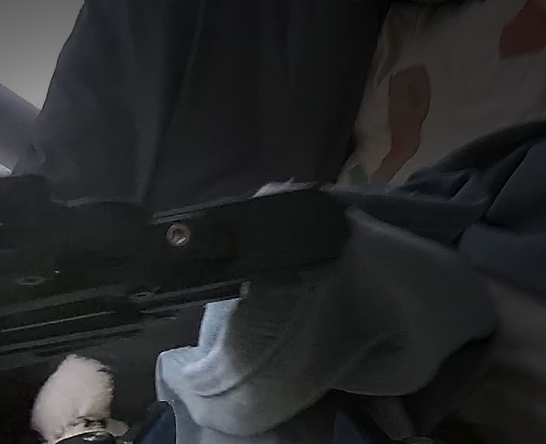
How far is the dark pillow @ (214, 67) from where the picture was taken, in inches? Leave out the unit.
26.3
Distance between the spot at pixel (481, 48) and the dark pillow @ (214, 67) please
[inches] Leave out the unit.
13.2
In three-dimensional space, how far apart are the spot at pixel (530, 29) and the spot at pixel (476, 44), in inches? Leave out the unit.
2.7
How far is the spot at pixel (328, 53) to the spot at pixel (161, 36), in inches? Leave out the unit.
8.7
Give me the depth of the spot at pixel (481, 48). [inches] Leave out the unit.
20.3
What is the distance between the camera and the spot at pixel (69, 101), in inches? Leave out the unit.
27.3
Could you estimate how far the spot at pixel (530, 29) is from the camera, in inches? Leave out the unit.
18.3
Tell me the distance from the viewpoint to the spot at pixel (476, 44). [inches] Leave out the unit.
20.5
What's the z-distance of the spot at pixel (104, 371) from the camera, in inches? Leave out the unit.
25.7
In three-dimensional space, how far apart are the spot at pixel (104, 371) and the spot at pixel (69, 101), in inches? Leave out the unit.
15.0
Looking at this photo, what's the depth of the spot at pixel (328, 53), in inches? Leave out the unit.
26.1
